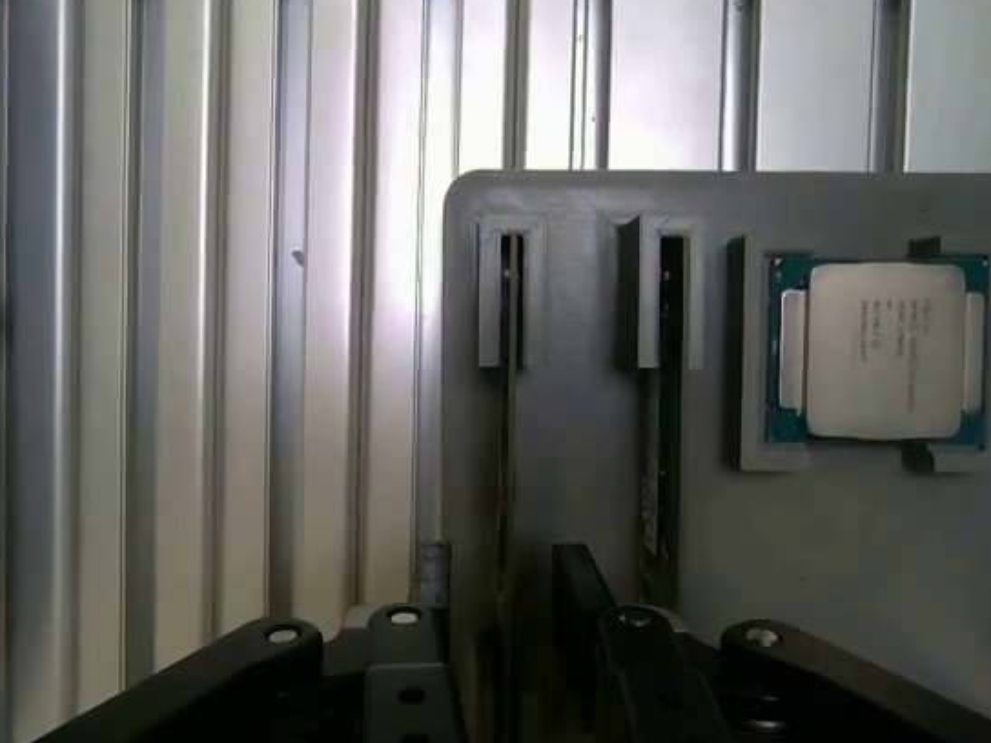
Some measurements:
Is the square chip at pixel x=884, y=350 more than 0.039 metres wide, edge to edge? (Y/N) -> Y
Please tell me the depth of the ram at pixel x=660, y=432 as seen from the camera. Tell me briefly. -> About 0.178 metres from the camera.
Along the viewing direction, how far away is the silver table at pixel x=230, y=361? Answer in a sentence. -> I'd estimate 0.199 metres.
